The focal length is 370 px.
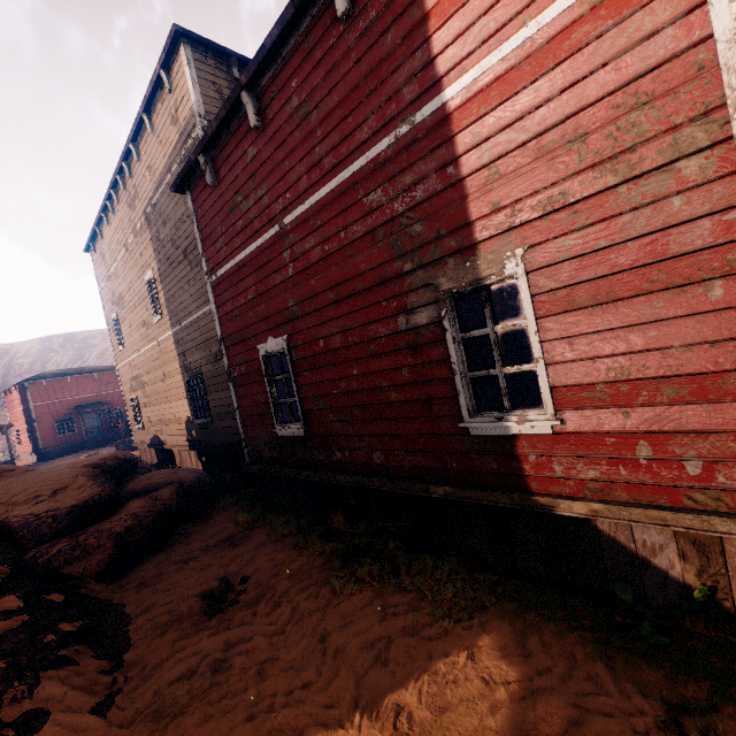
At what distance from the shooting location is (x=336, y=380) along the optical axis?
5.48 m

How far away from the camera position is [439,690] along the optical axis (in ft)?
9.50

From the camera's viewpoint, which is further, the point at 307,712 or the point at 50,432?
the point at 50,432

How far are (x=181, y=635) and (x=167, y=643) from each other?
0.49 ft

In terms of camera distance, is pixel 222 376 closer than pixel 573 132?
No

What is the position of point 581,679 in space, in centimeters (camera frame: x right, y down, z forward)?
(159, 231, 274)

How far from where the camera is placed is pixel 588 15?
9.04ft

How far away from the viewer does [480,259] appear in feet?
11.8

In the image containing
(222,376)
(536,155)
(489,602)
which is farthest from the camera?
(222,376)

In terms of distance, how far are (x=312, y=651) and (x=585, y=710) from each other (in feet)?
7.71

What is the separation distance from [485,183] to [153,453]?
60.7 ft

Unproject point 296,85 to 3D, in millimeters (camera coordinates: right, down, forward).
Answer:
(-982, -3857, 5027)

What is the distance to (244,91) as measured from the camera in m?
5.57

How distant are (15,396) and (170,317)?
33468 mm

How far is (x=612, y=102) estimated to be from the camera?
274 cm

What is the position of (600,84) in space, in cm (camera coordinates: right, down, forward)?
(175, -213, 276)

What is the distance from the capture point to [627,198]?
2762 mm

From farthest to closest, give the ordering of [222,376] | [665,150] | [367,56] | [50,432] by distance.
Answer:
[50,432]
[222,376]
[367,56]
[665,150]

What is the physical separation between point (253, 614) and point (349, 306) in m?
3.99

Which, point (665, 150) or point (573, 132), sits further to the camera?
point (573, 132)

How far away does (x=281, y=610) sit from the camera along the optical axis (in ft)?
14.1

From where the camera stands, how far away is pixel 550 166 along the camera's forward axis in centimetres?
307

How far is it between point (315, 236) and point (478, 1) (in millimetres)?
2981
